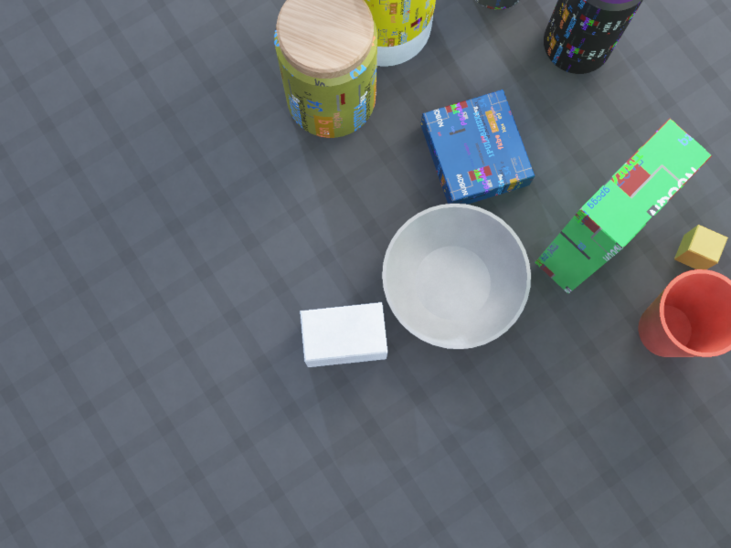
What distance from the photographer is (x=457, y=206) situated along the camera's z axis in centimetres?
78.3

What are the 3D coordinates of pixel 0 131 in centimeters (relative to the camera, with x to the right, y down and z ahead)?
(-32.8, -12.8, 83.5)

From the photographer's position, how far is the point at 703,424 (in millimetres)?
784

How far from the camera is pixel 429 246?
0.806 metres

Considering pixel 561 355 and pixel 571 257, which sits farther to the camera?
pixel 561 355

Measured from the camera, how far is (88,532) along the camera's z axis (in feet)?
2.510

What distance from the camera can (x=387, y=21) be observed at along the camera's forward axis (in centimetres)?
76.2

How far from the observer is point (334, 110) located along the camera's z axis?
2.507 feet

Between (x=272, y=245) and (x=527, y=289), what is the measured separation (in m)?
0.223

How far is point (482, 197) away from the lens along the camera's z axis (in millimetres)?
814

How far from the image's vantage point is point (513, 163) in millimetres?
800

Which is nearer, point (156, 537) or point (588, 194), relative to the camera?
point (156, 537)

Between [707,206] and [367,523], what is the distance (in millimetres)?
405

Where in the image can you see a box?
(623,205)

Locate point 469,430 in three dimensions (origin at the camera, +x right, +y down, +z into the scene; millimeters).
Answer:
(87, 132, 782)

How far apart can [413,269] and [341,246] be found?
6.7 cm

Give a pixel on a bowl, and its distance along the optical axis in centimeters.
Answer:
(456,276), 80.5 centimeters

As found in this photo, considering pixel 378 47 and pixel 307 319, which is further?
pixel 378 47

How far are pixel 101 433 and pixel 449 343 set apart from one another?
0.986 ft
